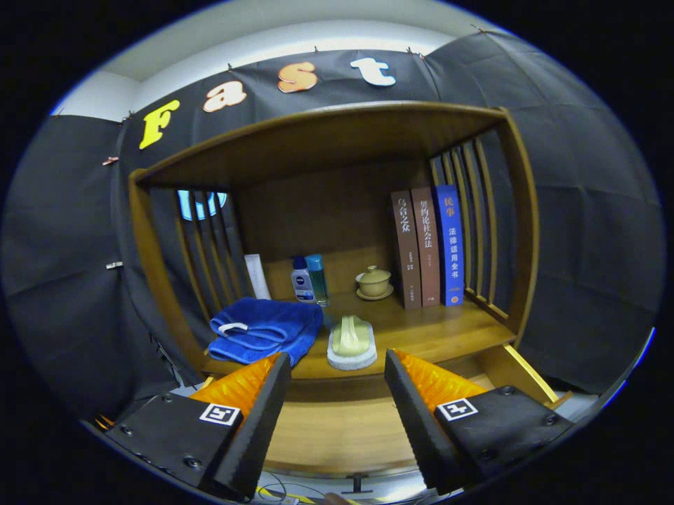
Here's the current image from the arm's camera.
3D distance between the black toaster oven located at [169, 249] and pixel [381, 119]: no black toaster oven in this image
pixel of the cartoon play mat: not in view
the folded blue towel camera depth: 334 millimeters
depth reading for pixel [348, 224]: 568 millimeters
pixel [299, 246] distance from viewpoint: 586 millimeters
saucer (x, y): [375, 296]
